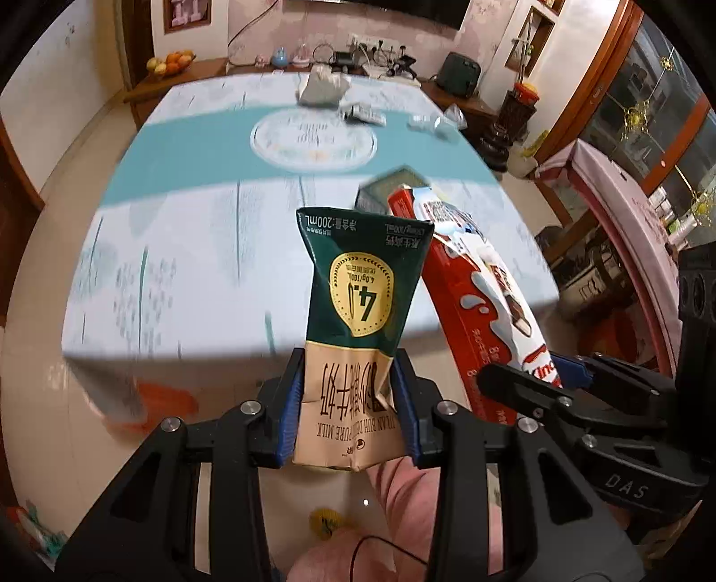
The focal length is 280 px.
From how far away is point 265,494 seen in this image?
63.9cm

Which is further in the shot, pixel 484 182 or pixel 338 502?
pixel 338 502

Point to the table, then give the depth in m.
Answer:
(202, 251), 0.260 m

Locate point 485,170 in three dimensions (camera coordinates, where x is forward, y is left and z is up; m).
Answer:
(0.444, -0.251, 0.209)

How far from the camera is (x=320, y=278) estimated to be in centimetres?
10.0

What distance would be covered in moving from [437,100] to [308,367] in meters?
1.768

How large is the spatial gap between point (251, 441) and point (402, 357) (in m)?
0.063

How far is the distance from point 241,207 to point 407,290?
0.860 feet

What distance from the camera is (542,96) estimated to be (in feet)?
4.648

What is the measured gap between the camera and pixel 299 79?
1.680 ft

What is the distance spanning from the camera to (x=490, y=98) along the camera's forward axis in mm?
1610

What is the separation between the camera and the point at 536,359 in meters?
0.113

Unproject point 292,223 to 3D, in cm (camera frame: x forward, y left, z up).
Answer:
(29.8, 6.5, 6.6)

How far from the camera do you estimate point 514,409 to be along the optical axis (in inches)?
4.09

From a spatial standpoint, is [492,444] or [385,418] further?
[385,418]

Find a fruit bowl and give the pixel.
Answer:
(170, 63)

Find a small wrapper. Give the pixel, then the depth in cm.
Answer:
[365, 114], 43.0 cm

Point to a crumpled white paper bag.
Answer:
[322, 87]

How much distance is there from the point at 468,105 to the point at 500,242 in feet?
5.391

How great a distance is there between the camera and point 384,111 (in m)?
0.481

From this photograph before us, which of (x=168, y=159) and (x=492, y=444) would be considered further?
(x=168, y=159)
